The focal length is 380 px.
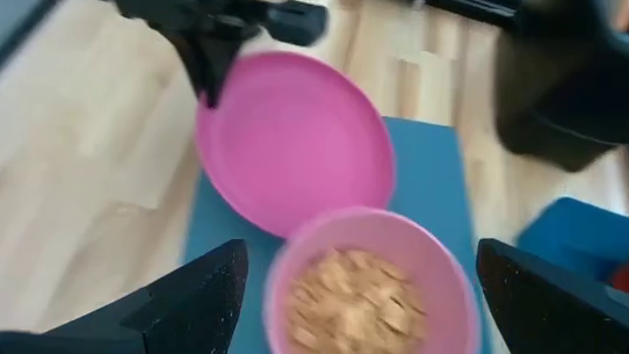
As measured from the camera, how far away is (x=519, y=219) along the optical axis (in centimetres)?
40.2

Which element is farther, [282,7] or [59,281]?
[59,281]

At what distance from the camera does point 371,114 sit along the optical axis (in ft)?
1.311

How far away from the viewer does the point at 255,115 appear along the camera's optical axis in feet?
1.249

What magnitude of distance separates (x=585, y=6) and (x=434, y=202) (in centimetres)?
24.2

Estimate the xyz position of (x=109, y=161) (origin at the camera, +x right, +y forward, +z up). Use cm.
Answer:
(-19.0, 35.5, 1.4)

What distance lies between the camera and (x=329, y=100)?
1.337 ft

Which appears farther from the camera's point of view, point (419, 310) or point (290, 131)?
point (290, 131)

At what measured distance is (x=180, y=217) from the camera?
1.117 ft

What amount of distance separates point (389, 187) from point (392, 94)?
0.513 feet

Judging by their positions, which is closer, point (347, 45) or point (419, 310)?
point (419, 310)

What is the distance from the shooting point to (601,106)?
14.23 inches

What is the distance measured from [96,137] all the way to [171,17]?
179 mm

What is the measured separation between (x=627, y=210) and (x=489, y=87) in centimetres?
22.5

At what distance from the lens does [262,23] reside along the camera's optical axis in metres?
0.264

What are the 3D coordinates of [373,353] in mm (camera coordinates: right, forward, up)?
(45, 279, -134)

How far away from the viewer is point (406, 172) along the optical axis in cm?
40.5

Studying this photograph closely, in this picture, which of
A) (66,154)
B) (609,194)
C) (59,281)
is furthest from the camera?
(609,194)

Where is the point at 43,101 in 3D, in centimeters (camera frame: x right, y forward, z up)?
(-26.2, 37.4, 7.3)

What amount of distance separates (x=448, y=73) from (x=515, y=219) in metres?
0.211

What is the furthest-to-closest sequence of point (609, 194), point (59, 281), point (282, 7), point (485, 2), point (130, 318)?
point (485, 2) → point (609, 194) → point (59, 281) → point (282, 7) → point (130, 318)

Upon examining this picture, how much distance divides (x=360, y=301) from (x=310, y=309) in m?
0.040

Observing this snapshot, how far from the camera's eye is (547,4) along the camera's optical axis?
43.4cm
